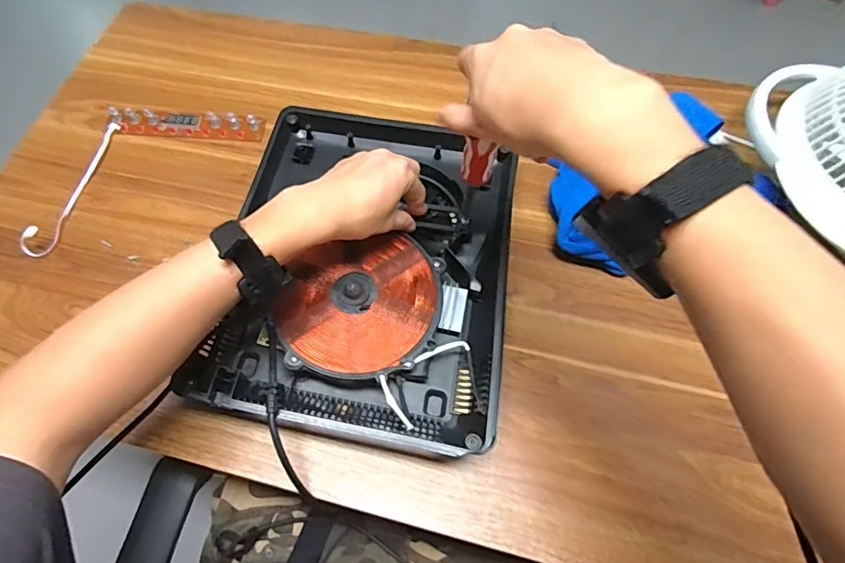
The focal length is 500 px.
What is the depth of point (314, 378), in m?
0.476
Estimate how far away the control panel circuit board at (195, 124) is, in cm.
63.4
